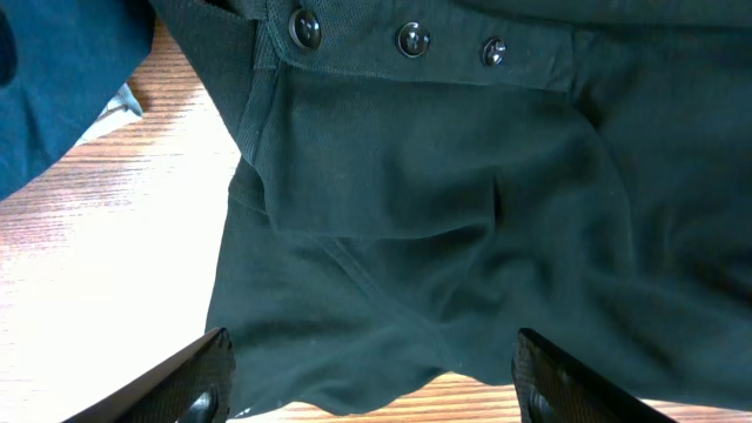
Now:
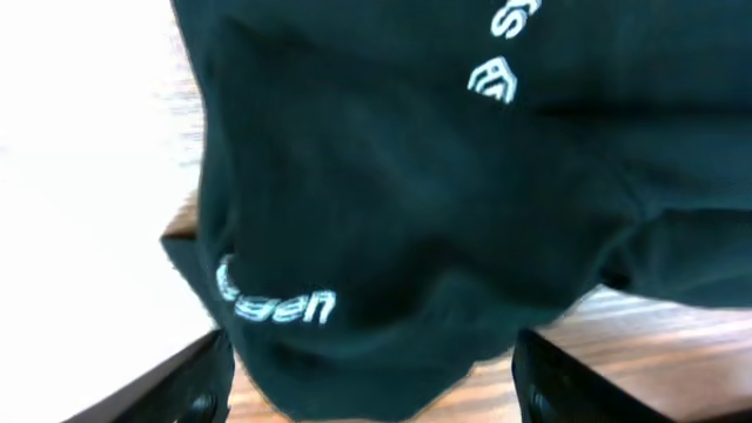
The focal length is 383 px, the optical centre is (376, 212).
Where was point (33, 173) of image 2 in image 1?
[196, 301]
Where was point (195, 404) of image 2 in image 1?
on the gripper
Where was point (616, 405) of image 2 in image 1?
on the gripper
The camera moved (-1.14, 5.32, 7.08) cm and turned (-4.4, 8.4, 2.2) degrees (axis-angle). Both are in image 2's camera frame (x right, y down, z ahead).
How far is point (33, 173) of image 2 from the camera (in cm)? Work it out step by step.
In image 1: (196, 301)
Lens distortion: small
Corrected for the turn = (196, 301) rotated by (4.4, -8.4, -2.2) degrees = (129, 285)
Parallax in y = 285 - 173 = 112 px
Pixels from centre = 285 - 212 = 73 px
Depth = (focal length * move down - pixels from centre * move ahead) / parallax = (383 * 5.32 - 73 * 7.08) / 112 = (2037.56 - 516.84) / 112 = 1520.72 / 112 = 13.6 cm
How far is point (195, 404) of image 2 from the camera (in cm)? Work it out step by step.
In image 1: it moves with the camera, so can't triangulate
Depth by eye ~ 7.8 cm
